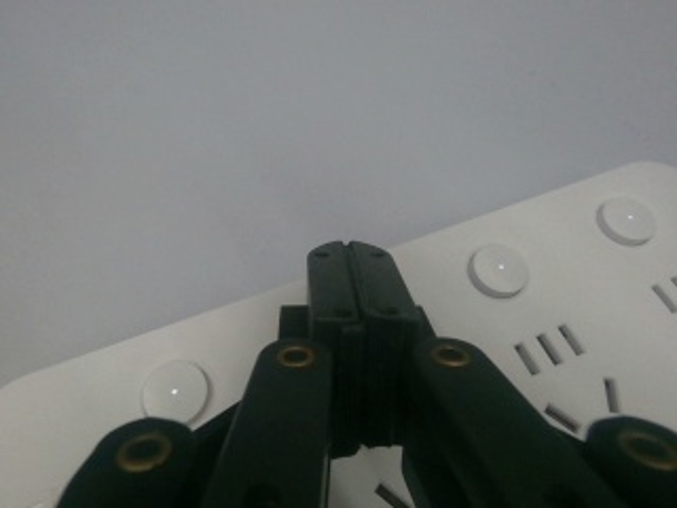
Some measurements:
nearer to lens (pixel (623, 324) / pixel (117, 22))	pixel (623, 324)
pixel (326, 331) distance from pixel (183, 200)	108mm
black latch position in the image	no black latch in view
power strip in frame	true
